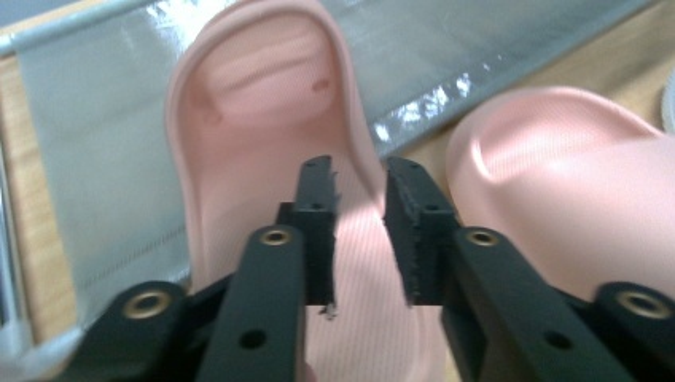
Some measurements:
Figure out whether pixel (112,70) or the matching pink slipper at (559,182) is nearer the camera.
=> the matching pink slipper at (559,182)
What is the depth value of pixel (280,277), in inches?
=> 2.5 inches
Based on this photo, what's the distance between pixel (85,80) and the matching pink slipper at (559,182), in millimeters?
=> 304 millimeters
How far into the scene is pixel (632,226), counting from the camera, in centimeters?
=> 10.7 centimeters
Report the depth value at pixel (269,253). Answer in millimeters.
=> 72 millimeters
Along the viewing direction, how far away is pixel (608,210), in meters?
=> 0.113 meters
